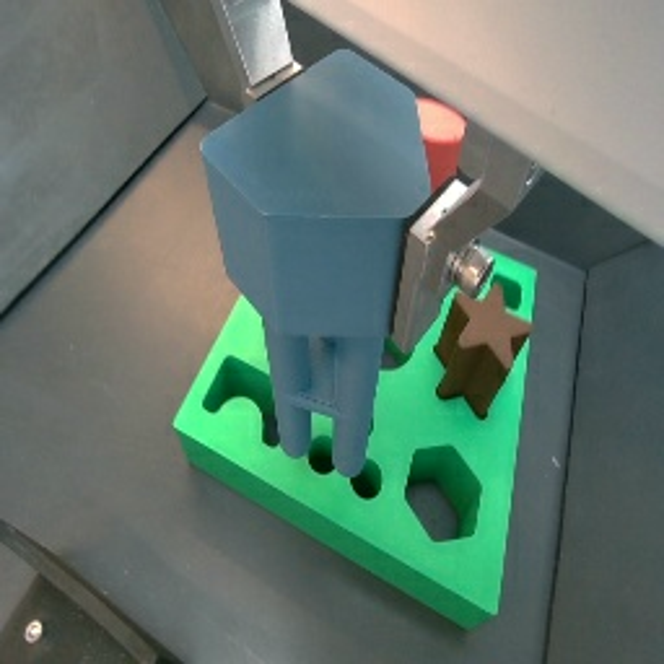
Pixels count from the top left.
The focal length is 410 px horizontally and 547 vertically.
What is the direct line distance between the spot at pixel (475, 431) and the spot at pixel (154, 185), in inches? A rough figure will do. Looks like 16 inches.
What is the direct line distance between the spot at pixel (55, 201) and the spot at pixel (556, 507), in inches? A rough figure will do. Looks like 20 inches.
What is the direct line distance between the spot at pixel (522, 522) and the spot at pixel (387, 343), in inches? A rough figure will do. Looks like 6 inches.
